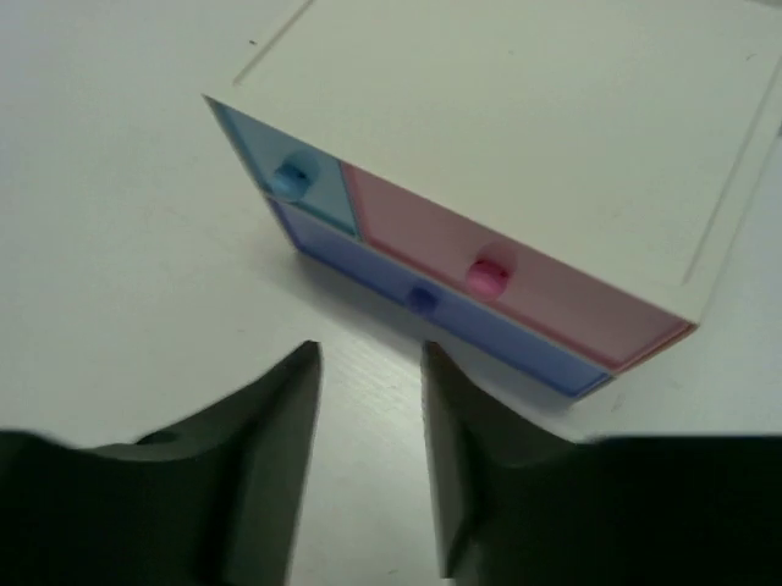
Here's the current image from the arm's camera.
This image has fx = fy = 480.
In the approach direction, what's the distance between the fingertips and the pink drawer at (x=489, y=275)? Ignoring sideways offset, the pink drawer at (x=489, y=275) is ahead of the fingertips along the tool axis by 6.4 cm.
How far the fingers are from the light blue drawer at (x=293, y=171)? The distance from the fingertips to the light blue drawer at (x=293, y=171) is 13.1 cm.
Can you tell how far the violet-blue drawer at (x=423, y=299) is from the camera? The violet-blue drawer at (x=423, y=299) is at a depth of 30.3 cm.
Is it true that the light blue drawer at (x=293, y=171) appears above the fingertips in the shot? Yes.
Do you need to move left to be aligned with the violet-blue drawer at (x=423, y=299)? No.
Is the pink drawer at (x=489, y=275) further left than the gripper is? No.
